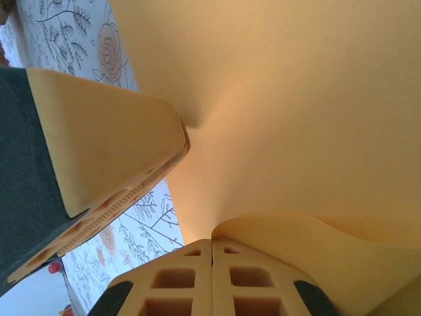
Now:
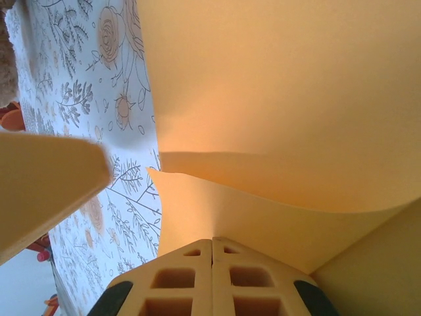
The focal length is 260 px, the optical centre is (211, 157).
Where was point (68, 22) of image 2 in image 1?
[64, 39]
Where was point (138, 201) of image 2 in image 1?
[152, 228]
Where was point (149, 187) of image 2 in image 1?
[164, 215]
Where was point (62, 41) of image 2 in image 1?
[59, 57]
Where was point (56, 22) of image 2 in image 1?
[52, 38]
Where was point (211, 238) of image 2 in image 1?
moved
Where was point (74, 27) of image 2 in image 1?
[71, 44]
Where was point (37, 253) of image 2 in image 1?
[49, 266]
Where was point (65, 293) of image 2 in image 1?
[78, 304]
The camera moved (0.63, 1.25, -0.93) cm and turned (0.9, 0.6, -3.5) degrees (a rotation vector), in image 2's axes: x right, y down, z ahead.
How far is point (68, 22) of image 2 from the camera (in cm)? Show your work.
Same point in image 1: (64, 39)
Lens distortion: small
Corrected for the turn = (64, 39) rotated by (-0.9, -0.6, 3.5) degrees = (69, 34)
Parallax in y = 34 - 22 = 12 px
Pixels from centre = 34 - 157 = -123 px
Depth = (focal length × move down - pixels from centre × move ahead) / parallax = (260 × 1.25 - (-123) × (-0.93)) / 12 = (325 - 114.39) / 12 = 210.61 / 12 = 17.6 cm
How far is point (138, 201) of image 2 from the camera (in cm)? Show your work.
Same point in image 1: (152, 228)
Lens distortion: small
Corrected for the turn = (152, 228) rotated by (-0.9, -0.6, 3.5) degrees = (144, 229)
Parallax in y = 229 - 201 = 28 px
Pixels from centre = 229 - 157 = 72 px
Depth = (focal length × move down - pixels from centre × move ahead) / parallax = (260 × 1.25 - 72 × (-0.93)) / 28 = (325 - (-66.96)) / 28 = 391.96 / 28 = 14.0 cm
